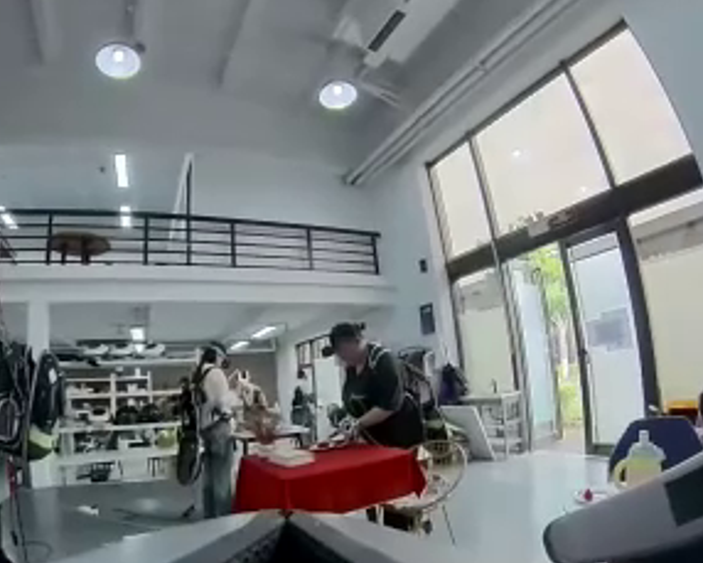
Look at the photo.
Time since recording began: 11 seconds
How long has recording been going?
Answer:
It has been going for 11 seconds.
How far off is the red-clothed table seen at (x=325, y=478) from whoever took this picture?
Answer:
roughly 146 cm
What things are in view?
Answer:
People, a draped table, shelves, a railing, ceiling lamps, tall windows, a bottle
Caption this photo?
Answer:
People wearing gear work in a bright, high-ceilinged workshop with a balcony.
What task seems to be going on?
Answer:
A person in a dark cap is leaning over a table and handling items on it.
